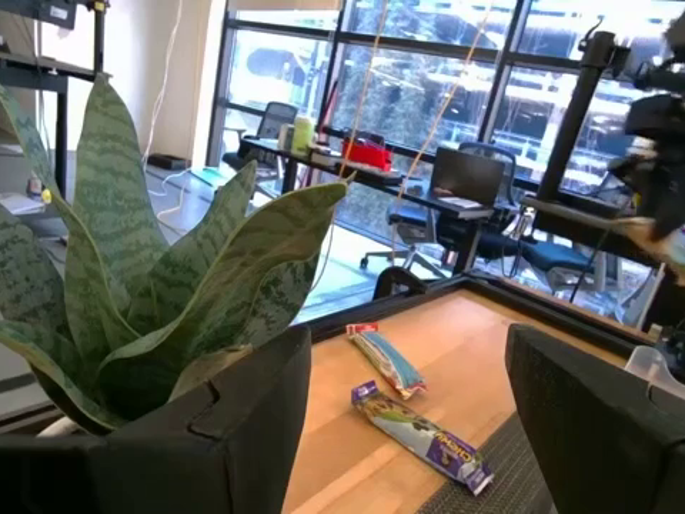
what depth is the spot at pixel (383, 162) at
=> ~2545 mm
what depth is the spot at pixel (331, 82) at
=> ~3916 mm
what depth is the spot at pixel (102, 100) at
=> ~219 mm
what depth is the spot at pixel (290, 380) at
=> ~85 mm
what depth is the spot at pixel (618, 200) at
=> ~1138 mm
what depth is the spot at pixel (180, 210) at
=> ~3791 mm
